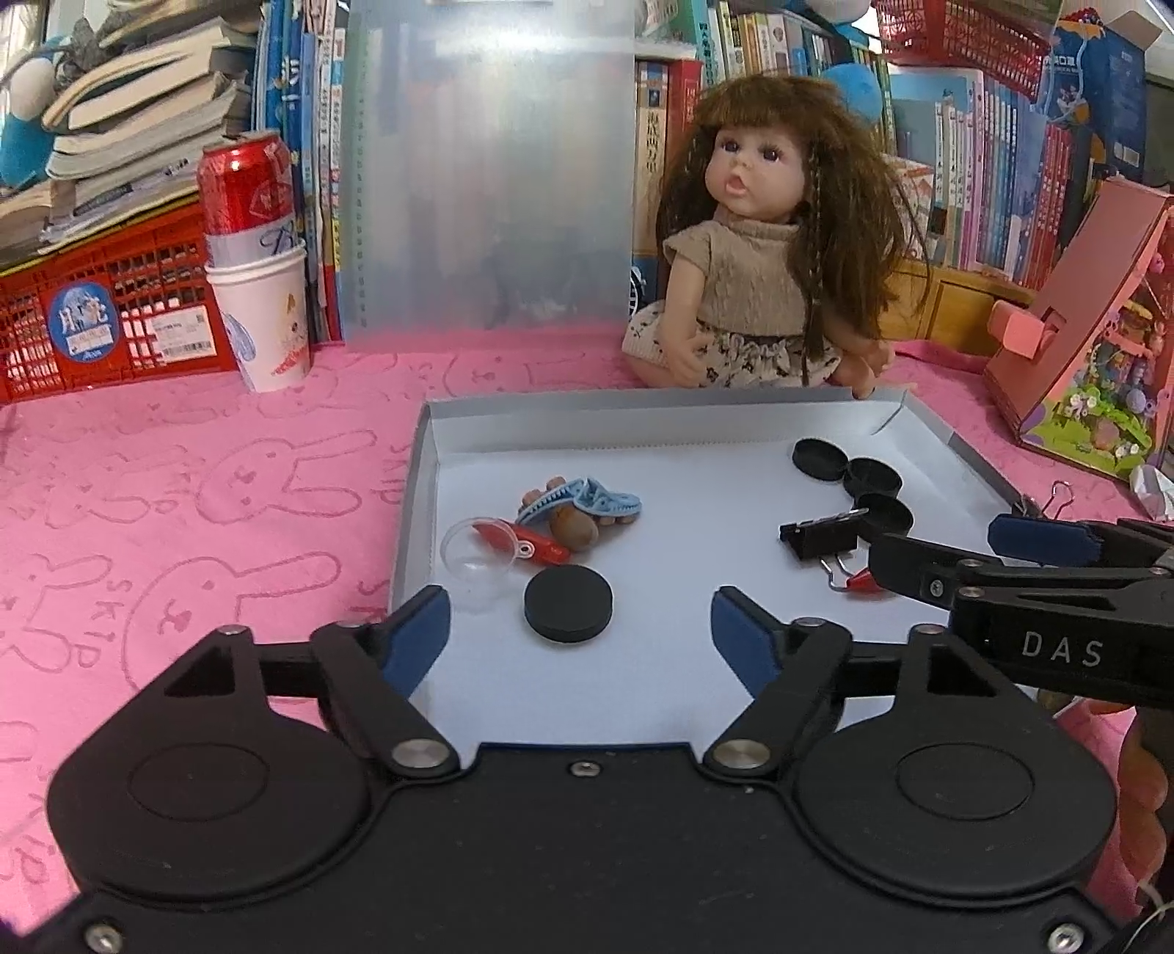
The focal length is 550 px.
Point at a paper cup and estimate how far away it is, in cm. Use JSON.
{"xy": [258, 296], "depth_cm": 30.4}
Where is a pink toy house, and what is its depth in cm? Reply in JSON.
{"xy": [1049, 372], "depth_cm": 30.5}
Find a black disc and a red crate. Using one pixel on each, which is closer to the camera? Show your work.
Black disc: at (569, 601), depth ≈ 19.9 cm
Red crate: at (140, 269), depth ≈ 32.0 cm
Compare the depths: 19.9 < 32.0
Closer to the camera: black disc
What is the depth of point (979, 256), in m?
0.469
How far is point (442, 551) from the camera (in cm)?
22.1
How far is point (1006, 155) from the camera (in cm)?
40.2
